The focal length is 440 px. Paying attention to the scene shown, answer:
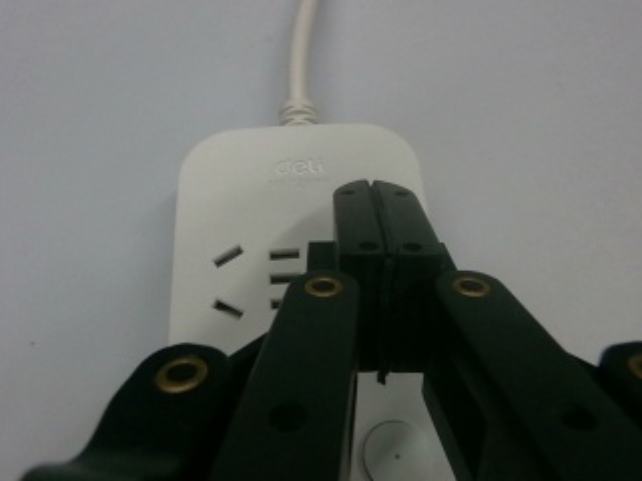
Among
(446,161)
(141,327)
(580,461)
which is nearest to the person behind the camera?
(580,461)

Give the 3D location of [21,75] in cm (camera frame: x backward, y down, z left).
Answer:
(-17.6, -6.5, 11.8)

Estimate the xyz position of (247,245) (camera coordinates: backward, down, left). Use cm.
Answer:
(-11.6, 0.1, 1.9)

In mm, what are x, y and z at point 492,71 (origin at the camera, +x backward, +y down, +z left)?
(-176, -70, -71)

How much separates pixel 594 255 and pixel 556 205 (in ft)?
0.071

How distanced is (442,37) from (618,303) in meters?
0.126

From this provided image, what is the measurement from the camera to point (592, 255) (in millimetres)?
146

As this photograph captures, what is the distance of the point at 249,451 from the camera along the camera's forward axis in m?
0.049

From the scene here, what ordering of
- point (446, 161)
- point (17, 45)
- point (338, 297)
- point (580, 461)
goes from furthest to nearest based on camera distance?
point (17, 45) → point (446, 161) → point (338, 297) → point (580, 461)

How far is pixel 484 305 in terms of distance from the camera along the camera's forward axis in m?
0.070

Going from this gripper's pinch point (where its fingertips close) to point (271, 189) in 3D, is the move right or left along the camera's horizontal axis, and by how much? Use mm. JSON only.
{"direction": "left", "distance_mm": 28}

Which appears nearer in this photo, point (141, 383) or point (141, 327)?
point (141, 383)

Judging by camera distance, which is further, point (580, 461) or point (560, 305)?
point (560, 305)

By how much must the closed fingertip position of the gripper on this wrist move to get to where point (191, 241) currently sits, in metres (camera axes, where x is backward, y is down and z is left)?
(-0.005, -0.002, 0.049)

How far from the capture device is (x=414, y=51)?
7.10 inches

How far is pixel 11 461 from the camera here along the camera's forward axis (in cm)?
12.4

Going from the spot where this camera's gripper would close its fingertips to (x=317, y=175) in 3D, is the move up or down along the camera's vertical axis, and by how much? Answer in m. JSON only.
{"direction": "up", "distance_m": 0.020}

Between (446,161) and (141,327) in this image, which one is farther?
(446,161)

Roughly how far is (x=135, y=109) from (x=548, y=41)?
0.569ft

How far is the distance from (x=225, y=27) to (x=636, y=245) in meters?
0.181

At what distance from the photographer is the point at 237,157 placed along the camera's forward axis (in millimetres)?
125

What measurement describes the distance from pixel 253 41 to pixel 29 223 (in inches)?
4.31

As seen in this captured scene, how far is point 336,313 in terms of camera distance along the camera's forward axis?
70 mm

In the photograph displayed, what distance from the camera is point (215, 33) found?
0.184m

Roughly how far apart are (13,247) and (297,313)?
12.6cm

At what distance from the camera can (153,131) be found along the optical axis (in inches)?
6.51

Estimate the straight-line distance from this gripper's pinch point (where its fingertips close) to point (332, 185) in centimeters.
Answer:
2.4
